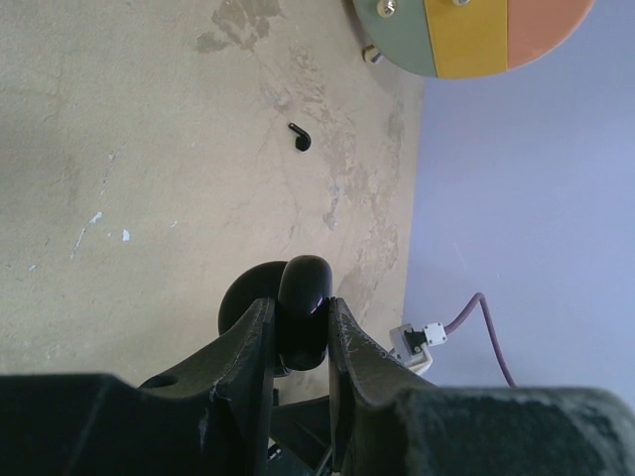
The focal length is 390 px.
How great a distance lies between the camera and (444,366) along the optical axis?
2.555 ft

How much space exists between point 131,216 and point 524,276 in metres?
0.681

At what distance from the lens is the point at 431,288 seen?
0.788 metres

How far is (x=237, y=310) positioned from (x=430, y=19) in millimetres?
400

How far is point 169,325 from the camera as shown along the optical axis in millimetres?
276

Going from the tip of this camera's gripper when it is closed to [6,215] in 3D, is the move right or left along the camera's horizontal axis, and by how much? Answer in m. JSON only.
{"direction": "left", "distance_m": 0.144}

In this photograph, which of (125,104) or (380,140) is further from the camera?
(380,140)

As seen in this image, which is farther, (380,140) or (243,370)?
(380,140)

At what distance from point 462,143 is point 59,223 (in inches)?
28.04

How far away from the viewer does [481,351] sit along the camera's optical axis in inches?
29.28

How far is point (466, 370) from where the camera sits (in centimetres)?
75.8

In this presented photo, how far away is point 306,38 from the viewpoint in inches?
15.20

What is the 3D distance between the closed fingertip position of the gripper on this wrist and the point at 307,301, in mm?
13

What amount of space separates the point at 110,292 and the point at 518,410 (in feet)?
0.820

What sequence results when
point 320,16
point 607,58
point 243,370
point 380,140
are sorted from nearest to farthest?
point 243,370 < point 320,16 < point 380,140 < point 607,58

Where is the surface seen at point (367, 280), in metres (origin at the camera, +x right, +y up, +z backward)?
(0.070, -0.061, -0.605)

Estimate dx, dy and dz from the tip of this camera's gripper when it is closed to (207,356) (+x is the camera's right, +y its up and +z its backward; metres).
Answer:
(-0.018, -0.001, 0.060)

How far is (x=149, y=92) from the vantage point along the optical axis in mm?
242

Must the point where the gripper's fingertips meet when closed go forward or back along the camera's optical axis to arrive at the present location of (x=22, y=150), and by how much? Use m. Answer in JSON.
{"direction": "forward", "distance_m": 0.038}

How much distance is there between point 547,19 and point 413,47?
5.36 inches

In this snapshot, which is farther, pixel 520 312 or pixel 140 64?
pixel 520 312

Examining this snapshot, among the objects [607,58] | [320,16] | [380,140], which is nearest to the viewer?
[320,16]

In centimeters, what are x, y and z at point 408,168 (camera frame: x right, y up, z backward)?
(16.1, 13.8, -72.5)

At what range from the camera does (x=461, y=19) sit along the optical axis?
40.2 centimetres

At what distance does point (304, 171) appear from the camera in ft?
1.350

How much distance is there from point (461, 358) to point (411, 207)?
0.316 meters

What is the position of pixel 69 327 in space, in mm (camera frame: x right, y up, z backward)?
(-142, -49, -215)
